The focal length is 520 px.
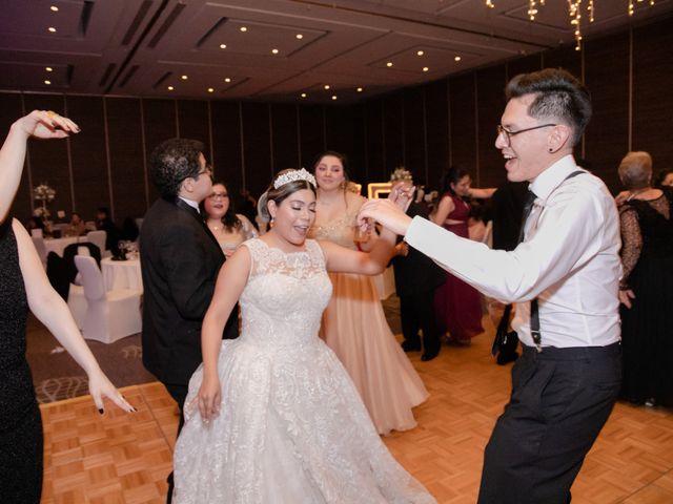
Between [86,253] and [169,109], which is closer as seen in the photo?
[86,253]

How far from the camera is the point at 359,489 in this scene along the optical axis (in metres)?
2.15

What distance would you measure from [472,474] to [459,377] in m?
1.51

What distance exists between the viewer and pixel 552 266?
4.15 ft

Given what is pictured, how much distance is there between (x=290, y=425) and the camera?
6.68ft

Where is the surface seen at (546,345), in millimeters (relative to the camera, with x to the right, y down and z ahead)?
(610, 274, 1511)

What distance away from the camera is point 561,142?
148 centimetres

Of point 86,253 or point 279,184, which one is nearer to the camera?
point 279,184

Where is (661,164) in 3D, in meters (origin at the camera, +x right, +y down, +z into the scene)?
(4.78, -1.29, 7.63)

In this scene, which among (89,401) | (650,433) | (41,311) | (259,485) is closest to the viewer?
(41,311)

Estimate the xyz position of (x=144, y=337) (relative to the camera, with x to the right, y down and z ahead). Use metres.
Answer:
(-0.91, 0.41, 2.46)

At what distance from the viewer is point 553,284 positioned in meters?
1.43

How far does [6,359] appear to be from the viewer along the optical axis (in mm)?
1297

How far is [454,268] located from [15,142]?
44.0 inches

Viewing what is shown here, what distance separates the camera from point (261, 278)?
217 centimetres

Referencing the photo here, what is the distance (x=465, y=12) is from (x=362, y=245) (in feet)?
16.0

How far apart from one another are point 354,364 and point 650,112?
6.89 metres

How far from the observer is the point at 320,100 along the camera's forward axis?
13234mm

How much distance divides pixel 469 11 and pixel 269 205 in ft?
18.8

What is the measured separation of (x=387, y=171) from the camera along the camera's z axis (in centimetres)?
1338

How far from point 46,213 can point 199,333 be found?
342 inches

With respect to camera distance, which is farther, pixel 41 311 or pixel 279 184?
pixel 279 184

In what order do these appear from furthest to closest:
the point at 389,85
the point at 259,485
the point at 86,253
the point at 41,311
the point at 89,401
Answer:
the point at 389,85
the point at 86,253
the point at 89,401
the point at 259,485
the point at 41,311
